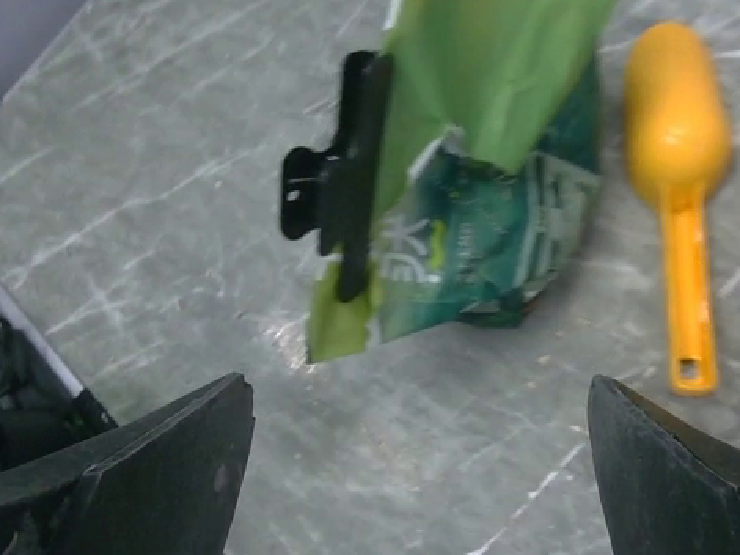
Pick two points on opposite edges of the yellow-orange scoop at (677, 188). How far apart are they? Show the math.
Actual span ≈ 22.5 cm
Endpoints: (677, 24), (677, 392)
Apparent span = 392 − 24 = 368 px
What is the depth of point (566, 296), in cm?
38.0
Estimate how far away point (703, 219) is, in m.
0.370
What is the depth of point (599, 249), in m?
0.381
